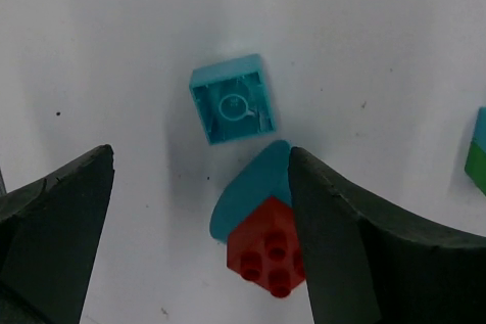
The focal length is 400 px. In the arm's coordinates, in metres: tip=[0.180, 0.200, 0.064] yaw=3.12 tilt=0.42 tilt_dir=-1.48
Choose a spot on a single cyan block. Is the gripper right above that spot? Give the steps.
Single cyan block: pixel (232, 99)
Going straight down, the gripper lands at: (205, 115)
Offset right in the image ≈ 0.011 m
Offset up in the image ≈ 0.005 m
Image right, in the arm's axes = (cos(yaw), sin(yaw)) = (cos(3.12), sin(3.12)) = (-1.000, 0.022)
Image up, in the arm's axes = (-sin(yaw), cos(yaw)) = (-0.022, -1.000)
Move = offset right × image right + offset up × image up = 0.011 × (-1.000, 0.022) + 0.005 × (-0.022, -1.000) = (-0.011, -0.005) m
Goal = tip + move = (0.180, 0.200) + (-0.011, -0.005) = (0.169, 0.195) m
Length of the move = √((-0.011)² + (-0.005)²) = 0.012 m
Lined up (within 0.02 m)? 0.012 < 0.02, so yes
